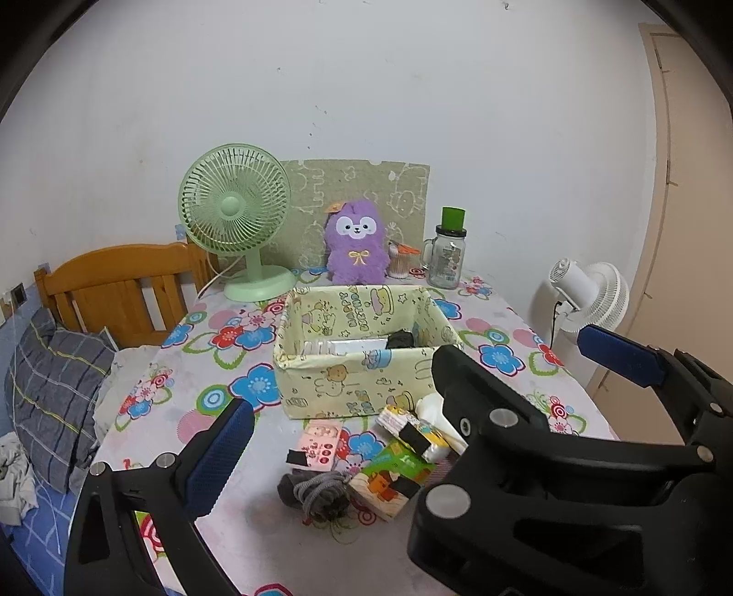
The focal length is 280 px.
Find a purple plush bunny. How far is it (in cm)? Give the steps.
Location: (355, 230)
Opposite edges: (328, 245), (384, 240)
Size in pixels = √((384 − 328)² + (245 − 240)²) = 56 px
True size ≈ 12.9 cm
Distance from the camera = focal length × true size ÷ size in pixels = 280 × 12.9 ÷ 56 = 64.5 cm
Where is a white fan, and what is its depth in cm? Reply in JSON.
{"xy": [596, 292], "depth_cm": 65.3}
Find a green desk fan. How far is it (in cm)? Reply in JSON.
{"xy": [235, 191], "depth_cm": 41.2}
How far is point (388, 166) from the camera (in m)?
0.631
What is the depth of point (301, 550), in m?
0.181
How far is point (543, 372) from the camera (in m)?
0.394
